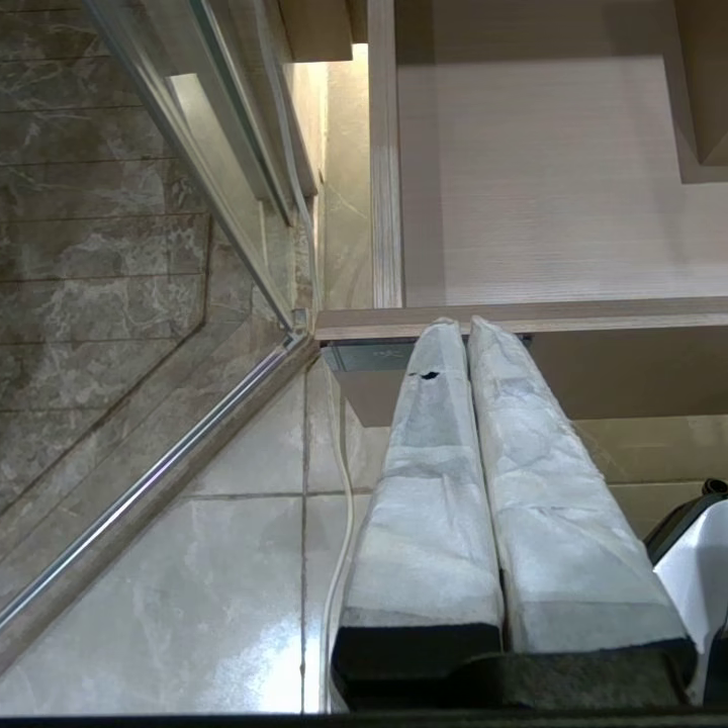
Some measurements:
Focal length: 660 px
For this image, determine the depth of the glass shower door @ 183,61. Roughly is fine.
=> The glass shower door @ 183,61 is at a depth of 42 centimetres.
